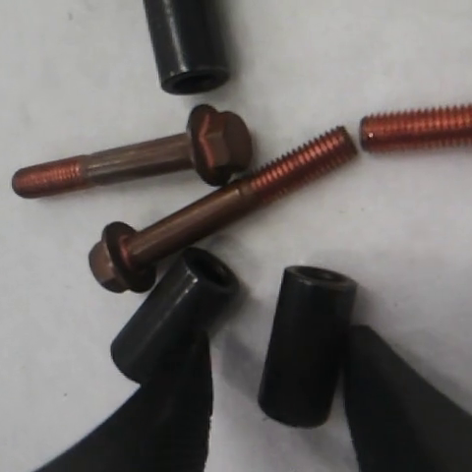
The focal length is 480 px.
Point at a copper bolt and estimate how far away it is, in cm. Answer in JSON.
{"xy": [122, 260], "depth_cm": 11.8}
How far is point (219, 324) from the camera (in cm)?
12.6
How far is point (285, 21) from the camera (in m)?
0.115
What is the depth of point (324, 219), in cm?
11.6
